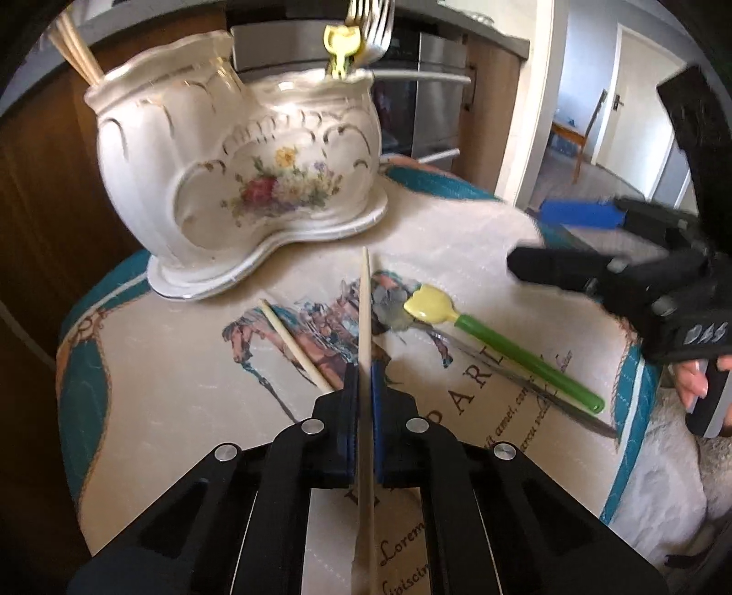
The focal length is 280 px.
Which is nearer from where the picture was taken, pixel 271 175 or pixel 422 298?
pixel 271 175

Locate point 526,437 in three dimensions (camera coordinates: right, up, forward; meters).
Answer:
(0.080, -0.067, 0.112)

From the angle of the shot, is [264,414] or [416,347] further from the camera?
[416,347]

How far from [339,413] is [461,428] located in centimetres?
6.6

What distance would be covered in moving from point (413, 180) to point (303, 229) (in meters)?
0.152

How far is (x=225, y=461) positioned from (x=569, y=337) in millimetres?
193

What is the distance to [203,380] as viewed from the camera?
131 millimetres

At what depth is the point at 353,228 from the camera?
18.2 cm

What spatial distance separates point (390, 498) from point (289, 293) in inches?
5.06

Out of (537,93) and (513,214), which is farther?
(537,93)

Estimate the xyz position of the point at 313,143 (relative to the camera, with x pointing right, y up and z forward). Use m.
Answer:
(-0.027, 0.082, 0.127)

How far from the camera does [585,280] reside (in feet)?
0.279

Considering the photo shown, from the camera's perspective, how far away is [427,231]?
0.699ft

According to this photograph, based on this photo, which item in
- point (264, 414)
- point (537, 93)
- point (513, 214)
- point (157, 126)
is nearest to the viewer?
point (157, 126)

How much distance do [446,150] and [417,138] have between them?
105 mm

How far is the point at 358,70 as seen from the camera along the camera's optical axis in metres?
0.140

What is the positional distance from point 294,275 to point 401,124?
526mm

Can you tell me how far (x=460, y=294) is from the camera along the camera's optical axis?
17.1 cm

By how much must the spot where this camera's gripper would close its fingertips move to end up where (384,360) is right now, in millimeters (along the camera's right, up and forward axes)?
(10, 5, 12)

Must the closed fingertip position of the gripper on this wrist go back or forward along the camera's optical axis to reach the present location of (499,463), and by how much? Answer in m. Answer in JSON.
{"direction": "back", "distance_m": 0.071}

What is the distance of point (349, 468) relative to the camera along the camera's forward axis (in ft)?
0.219

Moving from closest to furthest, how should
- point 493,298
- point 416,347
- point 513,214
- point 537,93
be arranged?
point 416,347 → point 493,298 → point 513,214 → point 537,93

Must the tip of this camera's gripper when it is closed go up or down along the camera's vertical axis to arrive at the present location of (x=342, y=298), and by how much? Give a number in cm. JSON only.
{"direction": "up", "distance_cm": 3.7}

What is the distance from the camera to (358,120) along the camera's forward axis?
13.2cm

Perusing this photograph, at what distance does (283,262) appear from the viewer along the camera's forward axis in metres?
0.188

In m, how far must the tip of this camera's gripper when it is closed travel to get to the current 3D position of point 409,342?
0.033

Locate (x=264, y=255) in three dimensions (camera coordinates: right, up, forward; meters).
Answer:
(-0.063, 0.029, 0.165)
